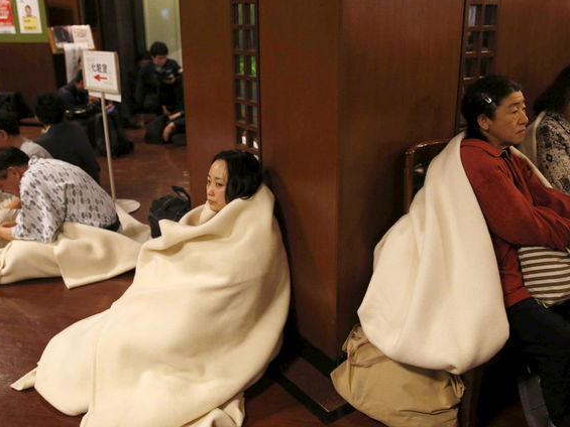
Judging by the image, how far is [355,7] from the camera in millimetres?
2107

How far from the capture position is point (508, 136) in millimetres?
2147

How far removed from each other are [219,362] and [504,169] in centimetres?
135

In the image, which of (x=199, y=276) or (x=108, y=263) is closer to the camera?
(x=199, y=276)

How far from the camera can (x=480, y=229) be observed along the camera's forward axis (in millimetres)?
2018

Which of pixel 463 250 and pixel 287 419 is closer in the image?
pixel 463 250

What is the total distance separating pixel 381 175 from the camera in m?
2.40

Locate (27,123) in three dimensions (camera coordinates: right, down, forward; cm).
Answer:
(-373, -131, 891)

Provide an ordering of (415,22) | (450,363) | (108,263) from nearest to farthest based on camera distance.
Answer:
(450,363) < (415,22) < (108,263)

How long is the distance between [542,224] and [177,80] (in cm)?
677

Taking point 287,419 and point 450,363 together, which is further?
point 287,419

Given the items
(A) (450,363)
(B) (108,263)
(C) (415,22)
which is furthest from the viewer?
(B) (108,263)

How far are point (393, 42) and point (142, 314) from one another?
1.48 metres

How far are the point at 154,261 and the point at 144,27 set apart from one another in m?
8.23

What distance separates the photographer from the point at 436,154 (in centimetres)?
246

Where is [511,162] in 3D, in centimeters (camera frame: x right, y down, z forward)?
(87, -19, 226)

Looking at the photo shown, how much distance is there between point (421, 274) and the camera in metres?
2.03

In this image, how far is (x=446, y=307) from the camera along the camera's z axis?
6.61ft

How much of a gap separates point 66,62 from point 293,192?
651cm

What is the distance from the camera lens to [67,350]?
2.66m

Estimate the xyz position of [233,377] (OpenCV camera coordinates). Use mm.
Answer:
(-208, 667, 2444)

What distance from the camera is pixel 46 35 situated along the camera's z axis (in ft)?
28.2

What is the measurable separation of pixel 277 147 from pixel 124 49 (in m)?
7.74
